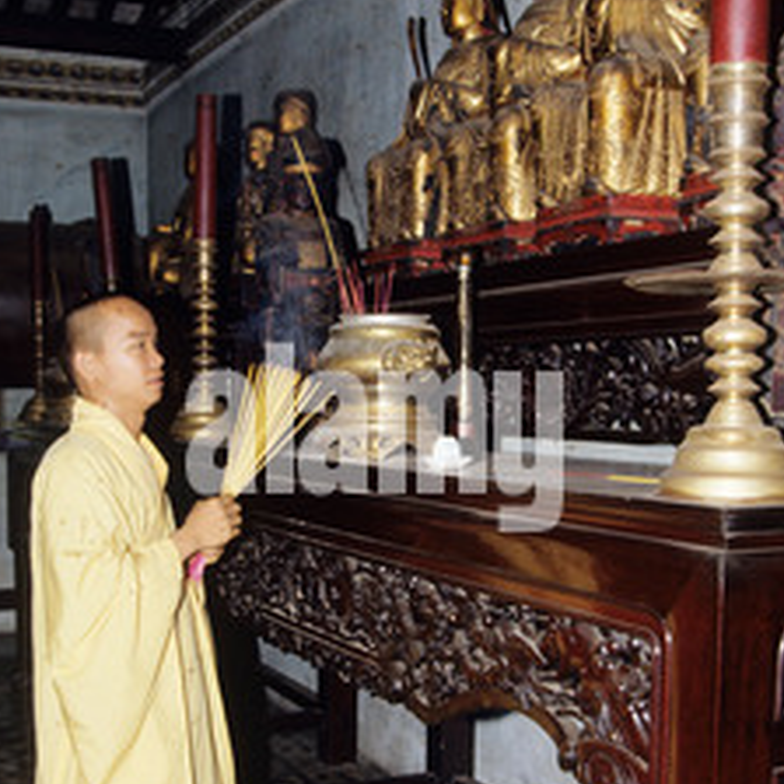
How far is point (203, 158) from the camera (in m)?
2.873
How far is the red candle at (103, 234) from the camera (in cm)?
345.9
